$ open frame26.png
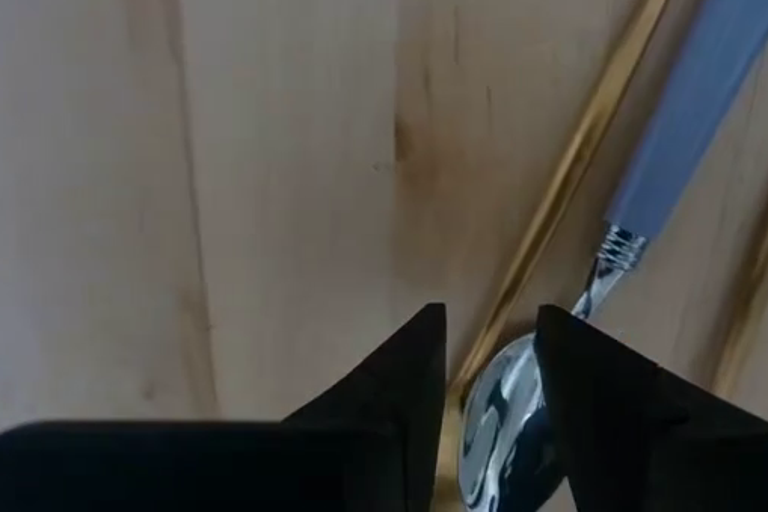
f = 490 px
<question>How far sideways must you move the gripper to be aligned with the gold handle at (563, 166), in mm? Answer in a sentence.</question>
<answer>The left-right offset of the gold handle at (563, 166) with respect to the end effector is 15 millimetres right.</answer>
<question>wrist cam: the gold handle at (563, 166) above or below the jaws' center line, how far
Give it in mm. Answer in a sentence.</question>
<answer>For the arm to point straight at the gold handle at (563, 166), its up/down shift in the gripper's own frame is 34 millimetres up.</answer>
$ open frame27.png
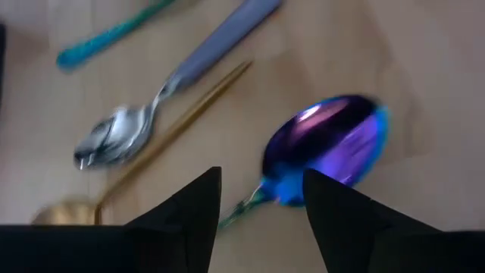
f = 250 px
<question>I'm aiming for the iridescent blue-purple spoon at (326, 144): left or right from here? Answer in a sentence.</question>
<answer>Aligning the TCP with the iridescent blue-purple spoon at (326, 144) requires a shift to the right.</answer>
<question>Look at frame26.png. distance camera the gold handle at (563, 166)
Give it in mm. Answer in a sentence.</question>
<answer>The camera sees the gold handle at (563, 166) at a depth of 112 millimetres.</answer>
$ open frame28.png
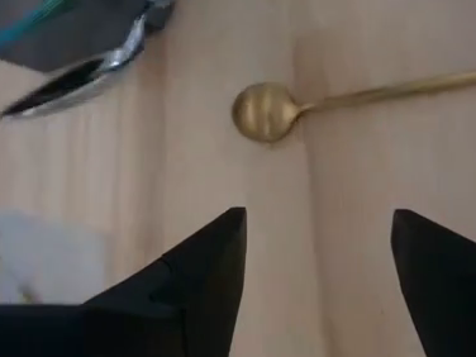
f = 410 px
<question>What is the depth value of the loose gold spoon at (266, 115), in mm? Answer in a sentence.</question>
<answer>Seen from the camera, the loose gold spoon at (266, 115) lies at a depth of 258 millimetres.</answer>
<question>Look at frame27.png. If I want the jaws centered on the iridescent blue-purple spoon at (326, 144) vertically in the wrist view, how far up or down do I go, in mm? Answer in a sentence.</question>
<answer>Relative to where the jaws point in the wrist view, the iridescent blue-purple spoon at (326, 144) is 19 millimetres up.</answer>
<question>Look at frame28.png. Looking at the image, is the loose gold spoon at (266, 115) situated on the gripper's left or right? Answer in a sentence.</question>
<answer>To bring the tool in line with the loose gold spoon at (266, 115), nudge it left.</answer>
